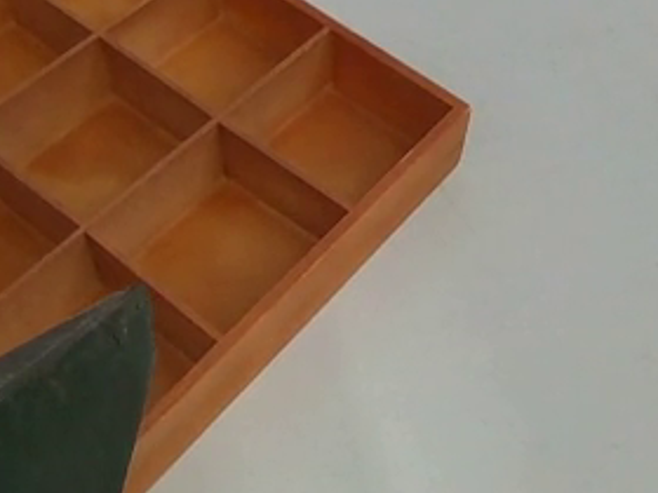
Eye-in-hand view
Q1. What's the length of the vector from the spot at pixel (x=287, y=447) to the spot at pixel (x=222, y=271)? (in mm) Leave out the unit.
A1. 95

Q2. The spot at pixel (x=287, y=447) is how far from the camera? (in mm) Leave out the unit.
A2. 414

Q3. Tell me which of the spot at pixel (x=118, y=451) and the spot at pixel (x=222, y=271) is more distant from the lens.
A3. spot at pixel (x=222, y=271)

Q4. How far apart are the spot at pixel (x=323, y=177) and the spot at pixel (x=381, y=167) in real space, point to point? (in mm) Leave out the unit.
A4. 32

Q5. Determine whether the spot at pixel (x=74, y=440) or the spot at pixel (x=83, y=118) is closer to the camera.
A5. spot at pixel (x=74, y=440)

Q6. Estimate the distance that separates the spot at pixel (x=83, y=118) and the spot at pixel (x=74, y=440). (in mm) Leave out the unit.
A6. 404

